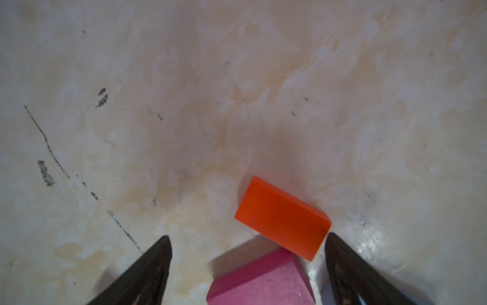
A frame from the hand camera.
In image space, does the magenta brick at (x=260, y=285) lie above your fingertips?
No.
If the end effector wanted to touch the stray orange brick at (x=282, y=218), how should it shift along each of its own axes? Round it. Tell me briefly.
Approximately 2 centimeters right, 1 centimeter up and 1 centimeter forward.
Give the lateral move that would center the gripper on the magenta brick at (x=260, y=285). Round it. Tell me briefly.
About 1 centimeter right, I think.
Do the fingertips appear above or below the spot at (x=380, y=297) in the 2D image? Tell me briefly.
In the 2D image, the fingertips are above the spot at (x=380, y=297).
